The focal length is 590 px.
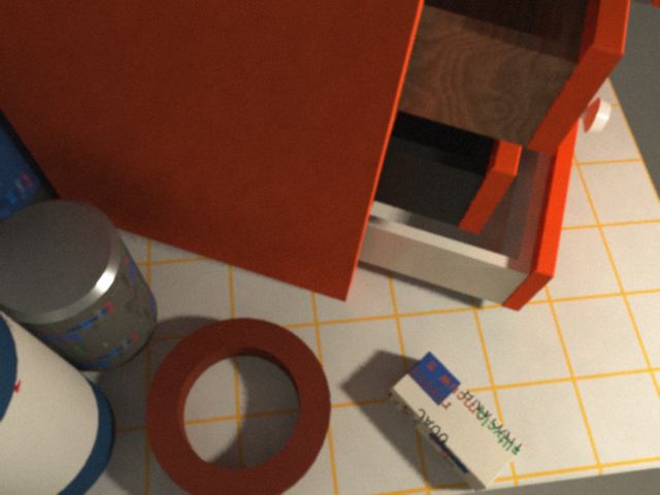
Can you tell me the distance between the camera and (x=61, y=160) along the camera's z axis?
14.62 inches

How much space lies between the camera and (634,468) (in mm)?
394

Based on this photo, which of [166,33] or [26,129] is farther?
[26,129]

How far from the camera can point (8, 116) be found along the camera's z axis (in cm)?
34.1

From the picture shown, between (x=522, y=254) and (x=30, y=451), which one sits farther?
(x=522, y=254)

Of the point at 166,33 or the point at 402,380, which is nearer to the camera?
the point at 166,33

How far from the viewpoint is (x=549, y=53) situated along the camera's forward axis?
0.22 m

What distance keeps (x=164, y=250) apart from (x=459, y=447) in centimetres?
24.8

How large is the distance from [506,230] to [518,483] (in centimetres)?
17.5

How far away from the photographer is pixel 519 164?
18.49 inches

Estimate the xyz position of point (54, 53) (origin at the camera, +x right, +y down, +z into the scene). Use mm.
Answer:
(-127, -90, 273)

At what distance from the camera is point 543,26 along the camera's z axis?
0.28 meters

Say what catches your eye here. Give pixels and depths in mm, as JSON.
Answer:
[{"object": "can", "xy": [74, 284], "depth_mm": 309}, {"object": "box", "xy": [454, 422], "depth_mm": 374}]

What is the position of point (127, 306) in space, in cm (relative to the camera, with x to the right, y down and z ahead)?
(-11.9, 3.5, 34.7)

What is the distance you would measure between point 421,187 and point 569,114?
97 millimetres

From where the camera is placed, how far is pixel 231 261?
0.43 m

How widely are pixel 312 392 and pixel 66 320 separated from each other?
0.506 feet

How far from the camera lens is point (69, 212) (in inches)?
12.85
